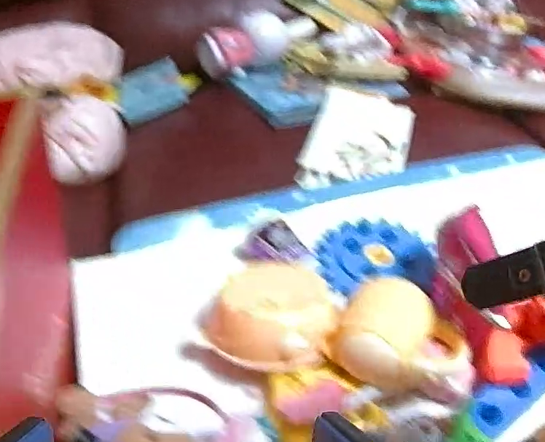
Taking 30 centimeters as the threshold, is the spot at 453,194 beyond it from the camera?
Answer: yes
